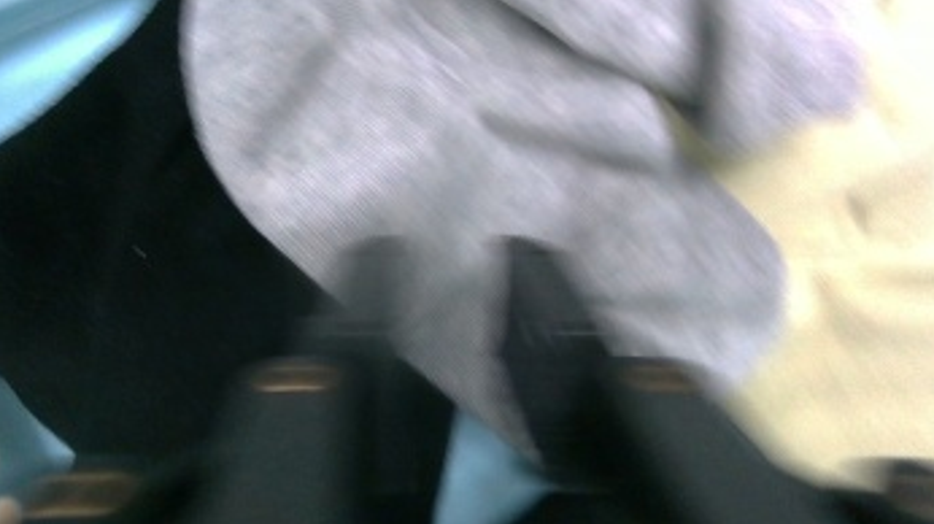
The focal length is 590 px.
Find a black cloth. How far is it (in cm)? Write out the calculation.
Pixel: (74, 276)
Endpoints: (2, 145), (170, 447)
Size in the image = √((170 − 2)² + (447 − 145)²) = 346 px
True size ≈ 6.9 cm
Distance from the camera = focal length × true size / size in the image = 590 × 6.9 / 346 = 11.8 cm
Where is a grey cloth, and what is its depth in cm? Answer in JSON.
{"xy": [468, 128], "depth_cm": 10.6}
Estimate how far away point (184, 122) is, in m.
0.13
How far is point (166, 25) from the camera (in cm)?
13.1
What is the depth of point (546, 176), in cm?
10.9
